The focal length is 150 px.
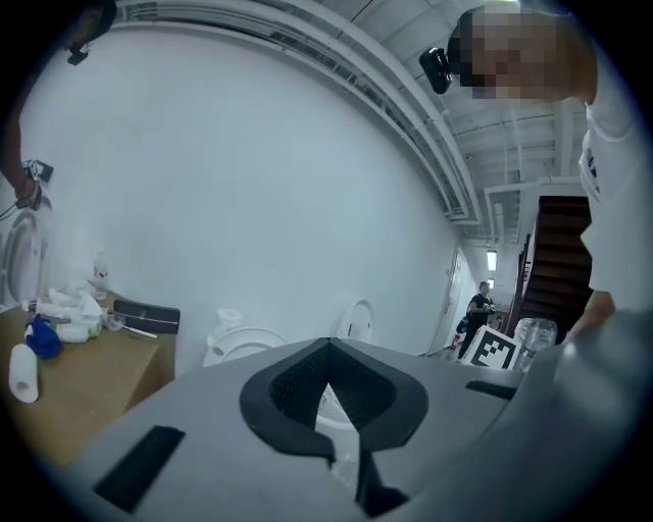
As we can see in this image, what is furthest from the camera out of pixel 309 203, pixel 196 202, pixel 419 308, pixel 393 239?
pixel 419 308

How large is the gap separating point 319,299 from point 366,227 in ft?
2.054

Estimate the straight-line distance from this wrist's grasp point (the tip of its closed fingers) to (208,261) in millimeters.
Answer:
780

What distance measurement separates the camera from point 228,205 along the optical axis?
65.9 cm

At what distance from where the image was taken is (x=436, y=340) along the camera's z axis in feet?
7.518

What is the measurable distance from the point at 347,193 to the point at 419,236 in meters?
1.081

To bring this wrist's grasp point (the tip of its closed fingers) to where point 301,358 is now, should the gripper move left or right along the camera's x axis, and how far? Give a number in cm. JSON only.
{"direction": "left", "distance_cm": 2.3}

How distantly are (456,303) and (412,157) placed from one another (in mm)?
3037

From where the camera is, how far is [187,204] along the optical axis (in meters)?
0.555

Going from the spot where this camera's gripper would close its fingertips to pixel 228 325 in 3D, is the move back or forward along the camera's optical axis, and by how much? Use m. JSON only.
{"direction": "forward", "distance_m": 0.359}

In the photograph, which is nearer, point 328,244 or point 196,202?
point 196,202

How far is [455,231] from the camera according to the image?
236.5 centimetres

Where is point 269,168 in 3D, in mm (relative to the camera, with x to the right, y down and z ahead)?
(-316, -514, 746)

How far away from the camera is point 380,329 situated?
131.2 cm

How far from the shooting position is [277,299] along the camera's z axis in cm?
82.2

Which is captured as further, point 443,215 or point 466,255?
point 466,255

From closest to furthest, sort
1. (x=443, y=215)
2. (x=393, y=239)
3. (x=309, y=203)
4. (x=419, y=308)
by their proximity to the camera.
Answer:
(x=309, y=203) < (x=393, y=239) < (x=419, y=308) < (x=443, y=215)

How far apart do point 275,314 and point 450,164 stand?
7.080ft

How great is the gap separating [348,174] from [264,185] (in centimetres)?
59.5

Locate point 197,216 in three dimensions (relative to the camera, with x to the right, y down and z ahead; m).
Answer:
(-0.614, -0.213, 0.588)

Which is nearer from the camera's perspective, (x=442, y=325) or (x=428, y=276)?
(x=428, y=276)

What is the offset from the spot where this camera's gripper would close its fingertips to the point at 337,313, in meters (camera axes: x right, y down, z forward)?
(0.061, 0.309, 0.931)

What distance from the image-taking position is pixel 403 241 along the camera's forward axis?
55.00 inches

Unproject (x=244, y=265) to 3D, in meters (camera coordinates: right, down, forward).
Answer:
(-0.419, 0.020, 0.725)

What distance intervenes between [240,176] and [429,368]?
93.0 centimetres

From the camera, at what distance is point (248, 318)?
0.744 m

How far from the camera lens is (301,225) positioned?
867mm
